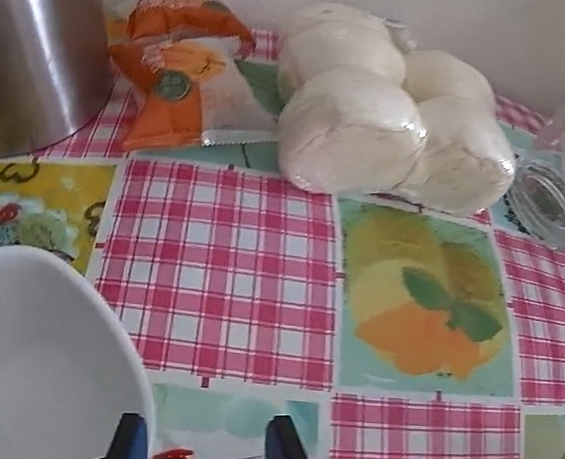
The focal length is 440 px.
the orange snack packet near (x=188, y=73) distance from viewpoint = 23.8 cm
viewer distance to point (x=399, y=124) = 21.5 cm
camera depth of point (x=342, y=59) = 23.1 cm
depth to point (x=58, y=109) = 23.5 cm
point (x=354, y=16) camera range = 26.3 cm
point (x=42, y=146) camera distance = 24.2 cm
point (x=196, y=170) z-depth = 25.3 cm
